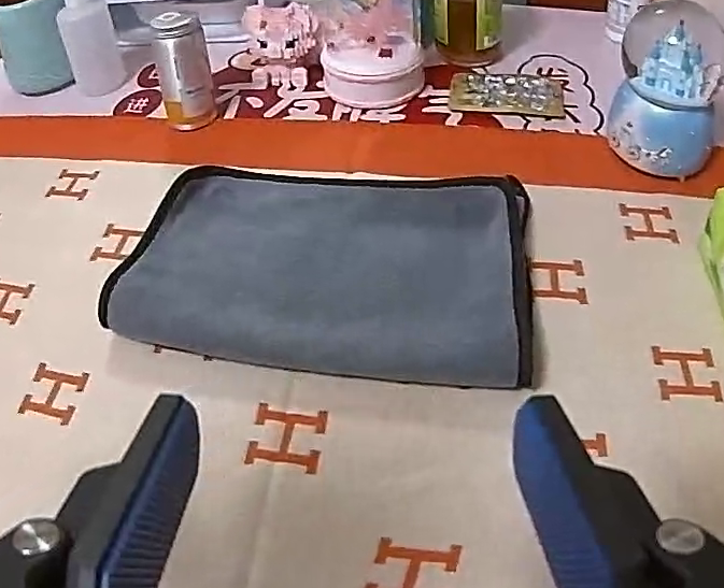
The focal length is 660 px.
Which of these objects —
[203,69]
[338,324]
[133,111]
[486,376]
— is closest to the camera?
[486,376]

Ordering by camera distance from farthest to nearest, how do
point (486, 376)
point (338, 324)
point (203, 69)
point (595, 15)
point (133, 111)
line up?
point (595, 15)
point (133, 111)
point (203, 69)
point (338, 324)
point (486, 376)

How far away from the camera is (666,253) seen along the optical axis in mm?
482

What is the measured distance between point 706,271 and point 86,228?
518 mm

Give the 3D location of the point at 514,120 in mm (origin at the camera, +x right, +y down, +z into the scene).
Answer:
(148, -165, 607)

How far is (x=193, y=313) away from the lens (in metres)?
0.439

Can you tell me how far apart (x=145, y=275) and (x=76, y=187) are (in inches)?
7.28

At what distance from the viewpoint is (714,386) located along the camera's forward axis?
1.312 feet

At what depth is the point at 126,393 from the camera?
42.8 centimetres

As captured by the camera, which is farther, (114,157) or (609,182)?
(114,157)

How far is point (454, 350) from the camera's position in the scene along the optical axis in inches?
15.99

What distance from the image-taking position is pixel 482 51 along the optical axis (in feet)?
2.167

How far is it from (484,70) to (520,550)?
51.0 centimetres

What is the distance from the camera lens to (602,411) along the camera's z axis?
39.9cm

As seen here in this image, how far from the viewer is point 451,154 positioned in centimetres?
57.9

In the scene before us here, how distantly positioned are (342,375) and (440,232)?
0.140m

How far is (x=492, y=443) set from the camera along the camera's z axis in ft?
1.280

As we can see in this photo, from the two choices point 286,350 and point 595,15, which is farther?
point 595,15

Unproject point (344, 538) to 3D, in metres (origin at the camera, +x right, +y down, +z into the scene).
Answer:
(-0.009, 0.139, 0.357)

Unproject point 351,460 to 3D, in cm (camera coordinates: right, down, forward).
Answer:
(-0.6, 10.1, 39.0)

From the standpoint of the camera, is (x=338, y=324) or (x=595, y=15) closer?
(x=338, y=324)

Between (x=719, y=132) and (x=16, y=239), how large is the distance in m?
0.686

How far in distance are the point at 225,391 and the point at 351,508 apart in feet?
0.387
